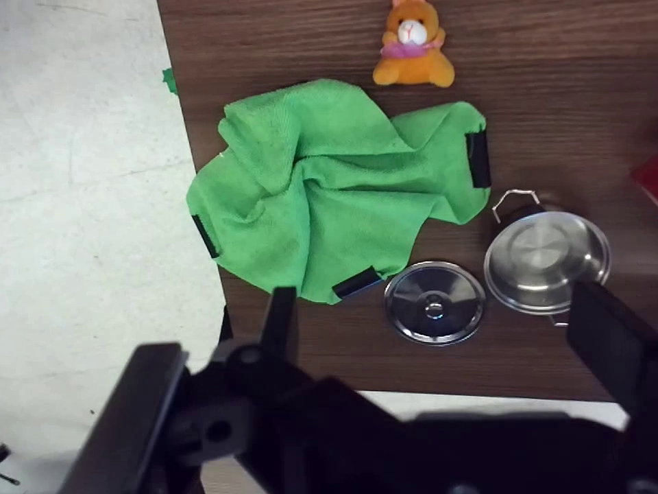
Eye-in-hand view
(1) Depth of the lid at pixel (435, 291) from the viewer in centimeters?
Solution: about 47.7 centimeters
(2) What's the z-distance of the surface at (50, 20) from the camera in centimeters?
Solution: about 113.3 centimeters
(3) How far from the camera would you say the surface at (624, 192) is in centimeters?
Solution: about 39.8 centimeters
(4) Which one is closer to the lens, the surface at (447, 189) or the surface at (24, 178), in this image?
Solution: the surface at (447, 189)
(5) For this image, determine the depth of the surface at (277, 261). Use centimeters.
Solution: about 48.4 centimeters
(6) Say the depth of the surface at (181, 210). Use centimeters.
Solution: about 129.1 centimeters
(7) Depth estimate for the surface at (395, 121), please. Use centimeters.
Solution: about 40.1 centimeters
